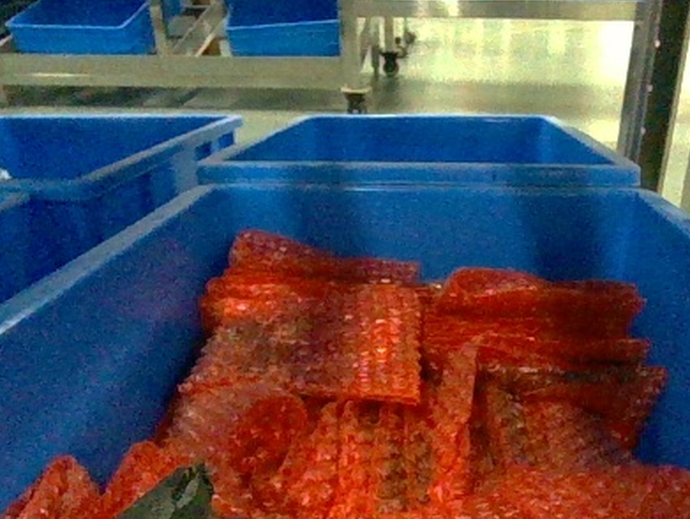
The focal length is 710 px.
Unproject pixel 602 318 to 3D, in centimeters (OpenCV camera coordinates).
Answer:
(16.8, 3.8, 44.7)

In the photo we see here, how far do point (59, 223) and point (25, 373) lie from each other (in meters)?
0.312

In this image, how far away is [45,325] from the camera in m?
0.318

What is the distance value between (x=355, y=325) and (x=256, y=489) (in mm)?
153

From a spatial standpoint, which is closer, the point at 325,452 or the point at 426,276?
the point at 325,452

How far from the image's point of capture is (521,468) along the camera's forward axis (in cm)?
33.6

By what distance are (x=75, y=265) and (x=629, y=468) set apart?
0.279m

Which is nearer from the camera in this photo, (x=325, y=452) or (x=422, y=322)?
(x=325, y=452)

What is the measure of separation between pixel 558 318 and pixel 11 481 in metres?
0.318

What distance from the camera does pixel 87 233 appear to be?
0.598 m

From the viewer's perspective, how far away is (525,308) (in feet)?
1.475

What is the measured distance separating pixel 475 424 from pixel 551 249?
0.202m

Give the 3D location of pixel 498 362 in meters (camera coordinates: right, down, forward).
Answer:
(0.095, 0.064, 0.430)

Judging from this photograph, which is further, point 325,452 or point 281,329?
point 281,329

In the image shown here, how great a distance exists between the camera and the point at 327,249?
0.555 metres

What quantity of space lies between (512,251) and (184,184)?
39.6 cm

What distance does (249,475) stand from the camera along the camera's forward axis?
1.057 feet

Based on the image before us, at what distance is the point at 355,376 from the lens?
0.397 metres

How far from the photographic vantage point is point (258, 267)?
0.513m

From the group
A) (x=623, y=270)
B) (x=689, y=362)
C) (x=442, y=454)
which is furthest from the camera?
(x=623, y=270)

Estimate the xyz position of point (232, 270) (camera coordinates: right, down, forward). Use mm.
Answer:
(-78, 9, 515)

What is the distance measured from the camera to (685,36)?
0.724 m

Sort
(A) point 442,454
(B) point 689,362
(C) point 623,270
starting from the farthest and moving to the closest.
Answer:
(C) point 623,270 → (B) point 689,362 → (A) point 442,454
